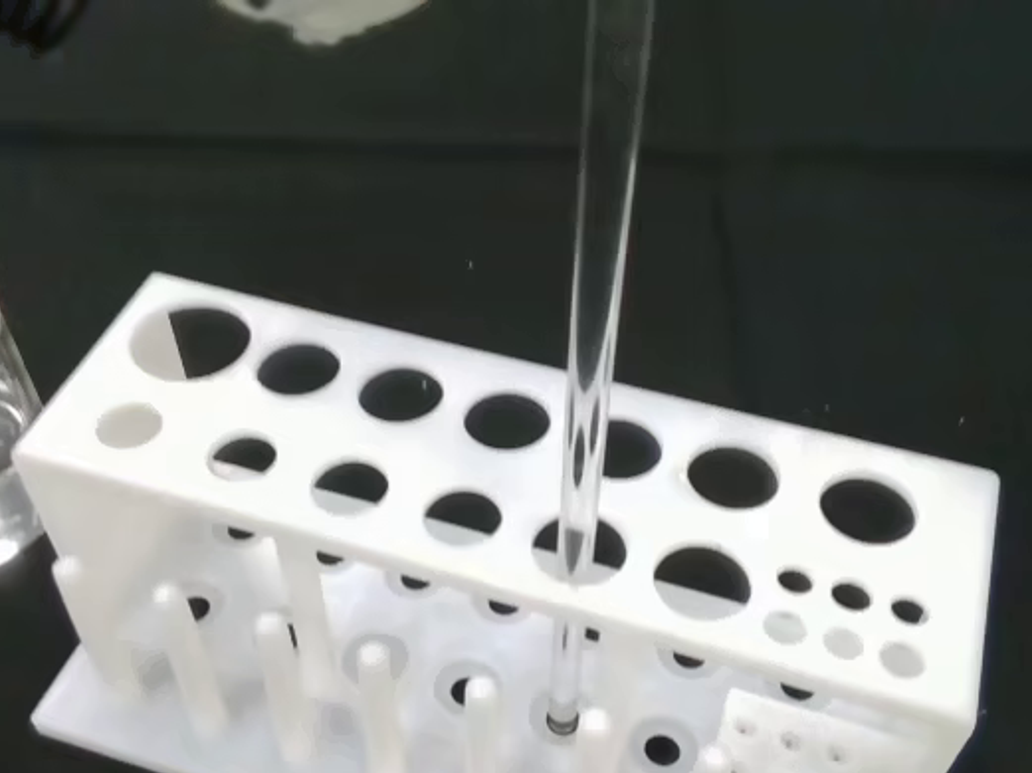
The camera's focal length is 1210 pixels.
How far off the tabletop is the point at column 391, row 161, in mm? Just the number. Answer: 0
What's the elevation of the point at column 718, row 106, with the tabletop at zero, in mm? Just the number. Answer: 0
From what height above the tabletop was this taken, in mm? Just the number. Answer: 308
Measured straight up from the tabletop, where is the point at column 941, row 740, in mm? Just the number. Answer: 78
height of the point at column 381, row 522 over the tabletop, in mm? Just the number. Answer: 88
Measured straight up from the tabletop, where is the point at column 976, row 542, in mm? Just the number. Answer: 89
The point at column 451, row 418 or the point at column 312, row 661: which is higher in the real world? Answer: point at column 451, row 418
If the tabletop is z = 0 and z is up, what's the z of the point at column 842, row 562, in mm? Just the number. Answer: 89
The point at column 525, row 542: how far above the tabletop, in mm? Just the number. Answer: 88
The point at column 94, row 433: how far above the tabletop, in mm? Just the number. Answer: 86
